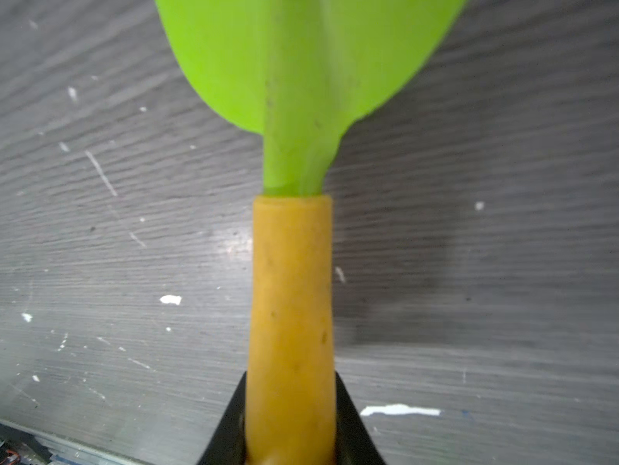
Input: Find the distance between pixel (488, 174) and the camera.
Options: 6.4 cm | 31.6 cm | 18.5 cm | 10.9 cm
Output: 6.4 cm
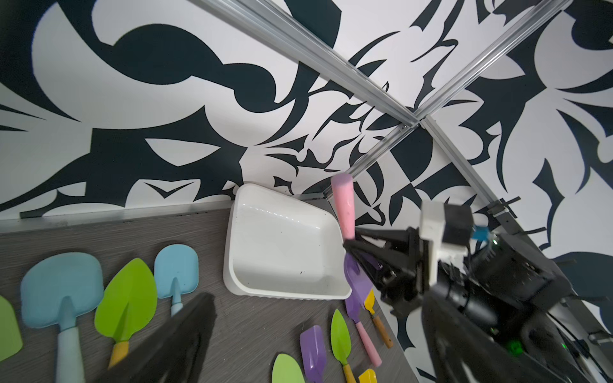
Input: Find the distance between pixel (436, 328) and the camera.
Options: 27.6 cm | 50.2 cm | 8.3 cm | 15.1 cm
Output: 8.3 cm
